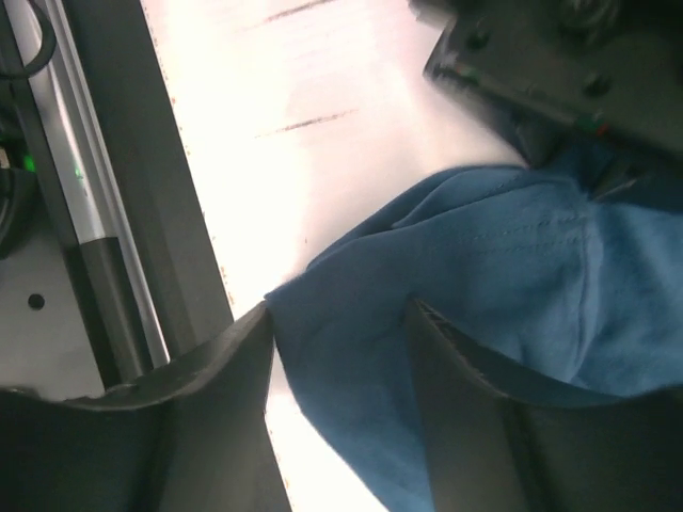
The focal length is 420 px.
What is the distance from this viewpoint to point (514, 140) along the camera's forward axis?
0.452 feet

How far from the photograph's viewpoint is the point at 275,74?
139mm

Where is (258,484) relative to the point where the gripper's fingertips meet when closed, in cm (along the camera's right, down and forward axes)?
(-3.1, 6.8, 0.4)

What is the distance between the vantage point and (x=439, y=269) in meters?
0.135

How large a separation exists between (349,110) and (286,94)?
0.022 meters

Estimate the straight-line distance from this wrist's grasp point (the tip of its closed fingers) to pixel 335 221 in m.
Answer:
0.031

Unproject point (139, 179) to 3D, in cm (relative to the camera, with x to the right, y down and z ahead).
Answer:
(-7.2, -2.7, 14.4)

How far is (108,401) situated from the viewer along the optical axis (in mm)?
65

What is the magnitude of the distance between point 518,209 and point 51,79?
16.3 cm

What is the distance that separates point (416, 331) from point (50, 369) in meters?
0.129

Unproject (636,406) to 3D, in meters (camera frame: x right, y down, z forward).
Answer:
(0.027, 0.014, 0.039)

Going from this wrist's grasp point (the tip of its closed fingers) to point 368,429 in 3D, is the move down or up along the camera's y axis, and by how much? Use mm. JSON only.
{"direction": "down", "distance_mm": 39}

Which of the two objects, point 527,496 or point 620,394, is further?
point 620,394

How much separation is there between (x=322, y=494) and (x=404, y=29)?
0.166 metres

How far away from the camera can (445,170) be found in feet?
0.464

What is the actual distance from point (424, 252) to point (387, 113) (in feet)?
0.160

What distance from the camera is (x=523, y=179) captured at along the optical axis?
0.442 ft

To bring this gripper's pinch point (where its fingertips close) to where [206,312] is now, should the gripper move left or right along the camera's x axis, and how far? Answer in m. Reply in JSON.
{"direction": "left", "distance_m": 0.047}

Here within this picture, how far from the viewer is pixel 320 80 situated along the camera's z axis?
13.9 centimetres

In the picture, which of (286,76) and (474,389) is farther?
(286,76)

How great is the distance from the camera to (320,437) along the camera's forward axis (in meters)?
0.152

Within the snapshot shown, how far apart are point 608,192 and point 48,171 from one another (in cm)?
18.4

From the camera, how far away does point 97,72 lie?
0.462 ft

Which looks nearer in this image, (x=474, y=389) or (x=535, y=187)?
(x=474, y=389)

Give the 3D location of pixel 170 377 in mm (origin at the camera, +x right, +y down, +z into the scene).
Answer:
(-35, 24, 82)
